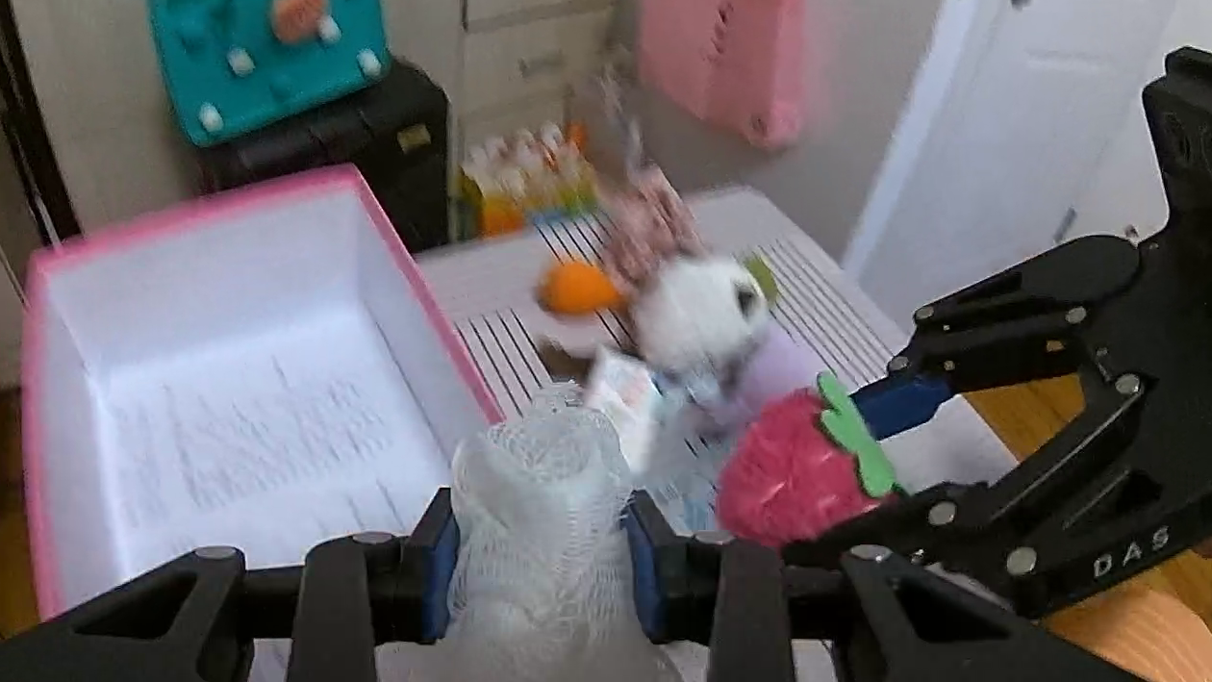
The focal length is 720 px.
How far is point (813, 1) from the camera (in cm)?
91.4
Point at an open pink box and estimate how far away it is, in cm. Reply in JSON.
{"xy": [79, 284], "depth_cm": 35.5}
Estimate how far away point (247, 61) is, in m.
0.785
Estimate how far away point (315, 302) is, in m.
0.451
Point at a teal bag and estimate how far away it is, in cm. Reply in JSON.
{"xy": [270, 4], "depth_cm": 75.2}
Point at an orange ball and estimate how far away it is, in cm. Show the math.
Position in the image: (577, 286)
Endpoints: (536, 288), (619, 288)
Apparent span = 619 - 536 = 83 px
Physical span ≈ 5.7 cm
Depth = focal length · physical span / apparent span = 720 · 5.7 / 83 = 49.4 cm
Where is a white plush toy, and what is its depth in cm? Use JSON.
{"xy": [699, 314], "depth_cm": 42.4}
